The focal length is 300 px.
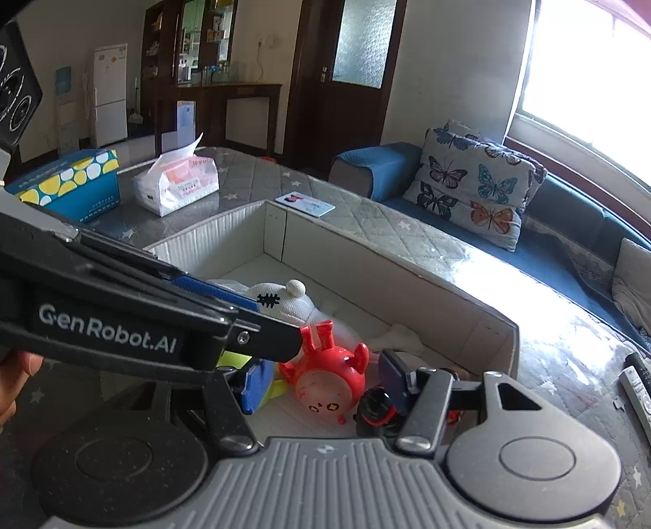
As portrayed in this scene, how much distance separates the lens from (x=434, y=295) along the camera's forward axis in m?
0.250

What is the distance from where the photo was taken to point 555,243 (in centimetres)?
130.9

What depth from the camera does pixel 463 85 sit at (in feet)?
4.647

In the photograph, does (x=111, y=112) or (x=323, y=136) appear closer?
(x=323, y=136)

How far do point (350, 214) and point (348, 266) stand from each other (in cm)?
21.9

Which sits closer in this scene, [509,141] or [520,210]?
[520,210]

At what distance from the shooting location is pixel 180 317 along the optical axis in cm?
6.6

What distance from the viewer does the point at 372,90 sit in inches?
76.16

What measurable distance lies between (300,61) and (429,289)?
2.473 m

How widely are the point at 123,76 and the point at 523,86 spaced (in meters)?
4.584

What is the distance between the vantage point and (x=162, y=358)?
0.218 ft

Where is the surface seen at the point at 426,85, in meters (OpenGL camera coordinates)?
(0.644, 1.250, -1.547)

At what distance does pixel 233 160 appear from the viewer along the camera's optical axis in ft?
2.108

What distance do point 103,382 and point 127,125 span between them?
4789 mm

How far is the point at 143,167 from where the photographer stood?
1.889 ft

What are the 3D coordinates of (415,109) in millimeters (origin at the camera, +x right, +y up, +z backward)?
(585, 1122, -1666)

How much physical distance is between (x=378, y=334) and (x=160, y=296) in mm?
237

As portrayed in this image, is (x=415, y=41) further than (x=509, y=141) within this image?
No

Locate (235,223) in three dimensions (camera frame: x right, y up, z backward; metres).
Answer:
(-0.092, 0.061, -0.297)

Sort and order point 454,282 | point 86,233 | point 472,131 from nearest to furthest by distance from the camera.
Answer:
point 86,233, point 454,282, point 472,131

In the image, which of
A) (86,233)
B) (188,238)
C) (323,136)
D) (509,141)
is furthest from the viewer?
(323,136)

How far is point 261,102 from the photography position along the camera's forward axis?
2.285m

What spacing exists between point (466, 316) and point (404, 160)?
1351 mm
